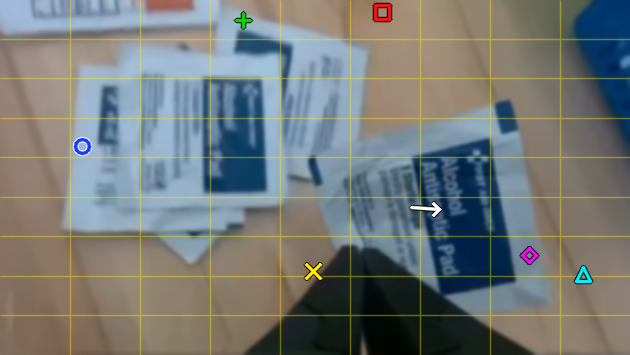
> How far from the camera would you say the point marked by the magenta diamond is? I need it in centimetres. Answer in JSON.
{"estimate_cm": 10.5}
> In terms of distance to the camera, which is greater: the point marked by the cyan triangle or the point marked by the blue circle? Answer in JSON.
{"estimate": "point marked by the cyan triangle"}
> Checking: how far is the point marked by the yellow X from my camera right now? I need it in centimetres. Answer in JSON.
{"estimate_cm": 13.5}
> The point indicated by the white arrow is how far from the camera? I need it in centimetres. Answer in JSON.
{"estimate_cm": 10.6}
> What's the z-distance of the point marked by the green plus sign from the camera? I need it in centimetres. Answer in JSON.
{"estimate_cm": 14.8}
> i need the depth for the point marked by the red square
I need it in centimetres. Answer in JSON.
{"estimate_cm": 16.0}
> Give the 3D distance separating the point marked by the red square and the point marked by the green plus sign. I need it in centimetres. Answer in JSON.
{"estimate_cm": 5.0}
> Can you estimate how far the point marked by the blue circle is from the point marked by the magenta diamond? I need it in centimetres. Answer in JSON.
{"estimate_cm": 12.5}
